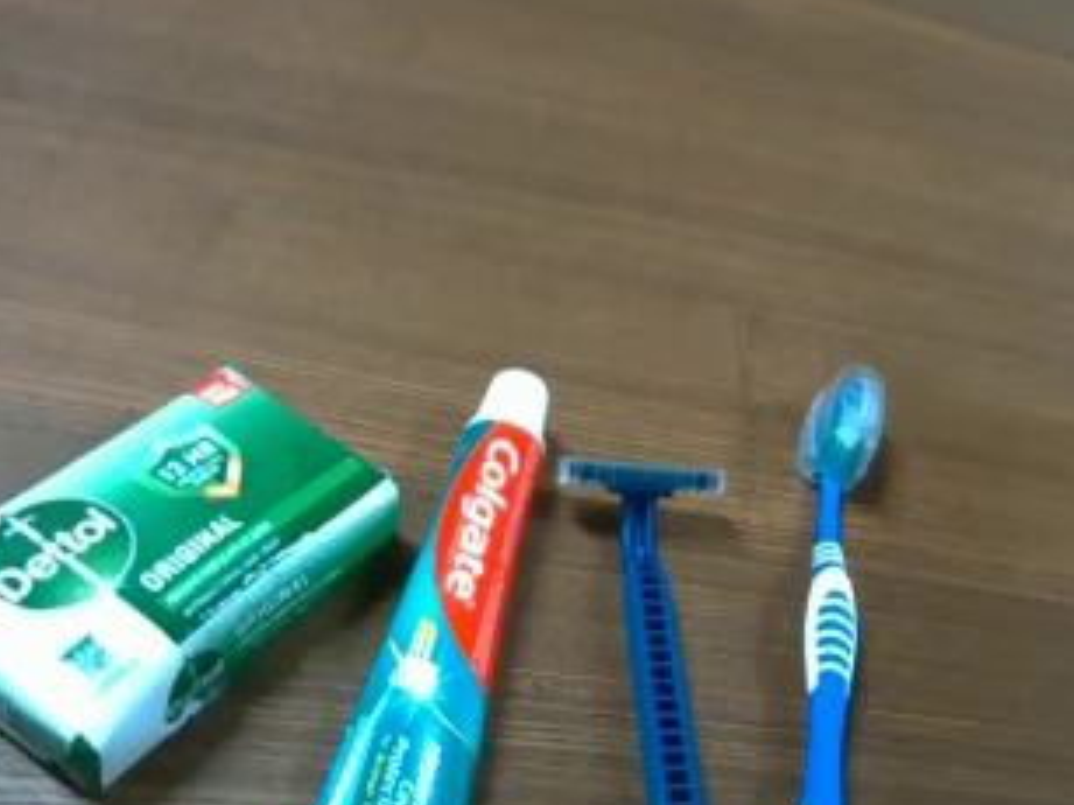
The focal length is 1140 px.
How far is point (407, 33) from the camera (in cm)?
44.2
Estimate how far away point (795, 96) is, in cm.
49.6
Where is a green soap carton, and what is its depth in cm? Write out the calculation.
Pixel: (82, 614)
Endpoints: (66, 469), (233, 672)
Apparent span = √((233 - 66)² + (672 - 469)²) = 263 px
Physical span ≈ 5.4 cm
Depth = focal length · physical span / apparent span = 1140 · 5.4 / 263 = 23.4 cm
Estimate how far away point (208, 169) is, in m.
0.35
